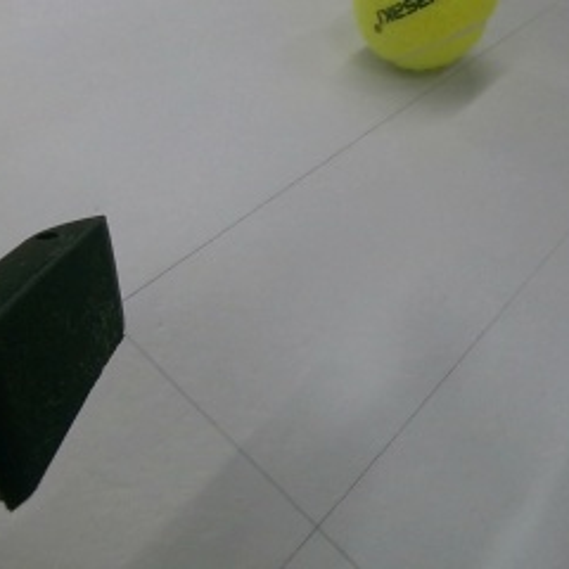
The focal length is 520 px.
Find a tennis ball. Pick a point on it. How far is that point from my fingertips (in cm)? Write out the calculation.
Where the fingertips would meet: pixel (342, 262), depth ≈ 10.8 cm
Tennis ball: pixel (418, 32), depth ≈ 22.1 cm
Ahead = object depth − fingertip depth = 22.1 − 10.8 = 11.3 cm
Right of the fingertips ≈ 3.8 cm
Down from the fingertips ≈ -10.5 cm
Total distance = √(ahead² + right² + down²) = √(11.3² + 3.8² + (-10.5)²) = 15.9 cm
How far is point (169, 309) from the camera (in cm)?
16.1
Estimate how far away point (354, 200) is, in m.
0.195
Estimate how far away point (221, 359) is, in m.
0.150
